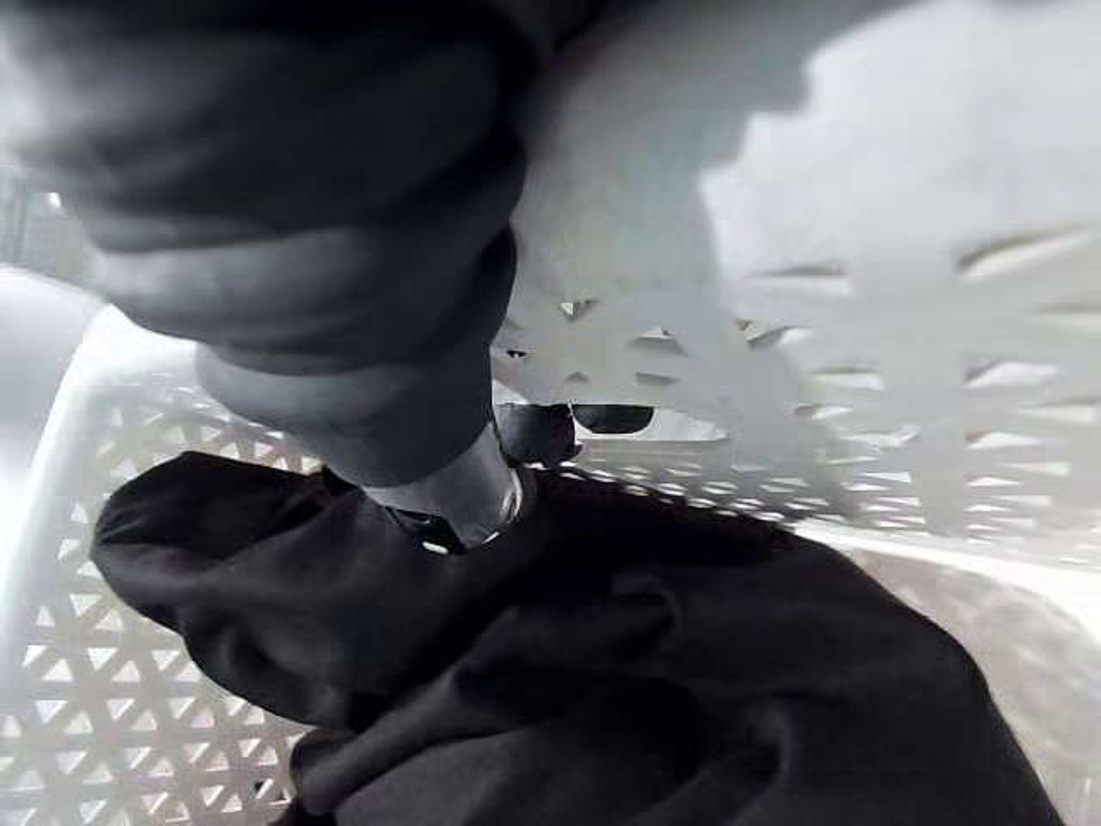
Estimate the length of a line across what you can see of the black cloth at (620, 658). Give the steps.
Real span ≈ 18.1 cm
Edges: (184, 635), (982, 678)
Apparent span = √((982 − 184)² + (678 − 635)²) = 799 px
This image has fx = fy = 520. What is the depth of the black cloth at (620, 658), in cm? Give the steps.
Depth = focal length × real span ÷ apparent span = 520 × 18.1 ÷ 799 = 11.8 cm
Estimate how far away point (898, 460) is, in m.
0.099
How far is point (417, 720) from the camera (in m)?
0.115
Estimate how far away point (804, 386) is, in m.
0.079
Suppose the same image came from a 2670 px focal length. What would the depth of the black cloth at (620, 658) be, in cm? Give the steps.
Depth = focal length × real span ÷ apparent span = 2670 × 18.1 ÷ 799 = 60.5 cm
